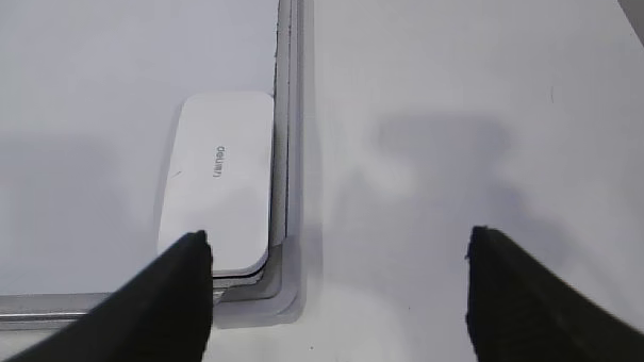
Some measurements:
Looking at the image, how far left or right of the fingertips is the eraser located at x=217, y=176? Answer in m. Left 0.069 m.
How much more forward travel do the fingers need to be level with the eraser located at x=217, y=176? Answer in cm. Around 17.9 cm.
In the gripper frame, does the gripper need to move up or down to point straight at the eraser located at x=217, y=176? Down.
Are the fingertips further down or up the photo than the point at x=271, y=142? Down.
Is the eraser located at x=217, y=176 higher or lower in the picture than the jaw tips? Higher.
